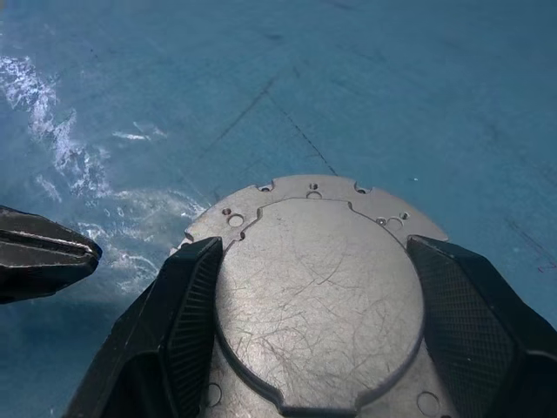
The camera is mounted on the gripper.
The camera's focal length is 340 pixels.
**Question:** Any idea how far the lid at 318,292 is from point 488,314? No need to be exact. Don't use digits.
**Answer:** four centimetres

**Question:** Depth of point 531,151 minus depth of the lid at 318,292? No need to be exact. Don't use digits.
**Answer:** nine centimetres

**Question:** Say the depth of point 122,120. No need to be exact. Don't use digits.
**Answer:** twenty centimetres

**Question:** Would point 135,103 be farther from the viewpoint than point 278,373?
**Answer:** yes

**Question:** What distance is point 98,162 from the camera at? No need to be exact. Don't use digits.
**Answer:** eighteen centimetres

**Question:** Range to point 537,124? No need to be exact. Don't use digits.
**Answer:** nineteen centimetres

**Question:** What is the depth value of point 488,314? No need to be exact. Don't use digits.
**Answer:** seven centimetres

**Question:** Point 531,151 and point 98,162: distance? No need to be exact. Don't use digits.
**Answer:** twenty-three centimetres

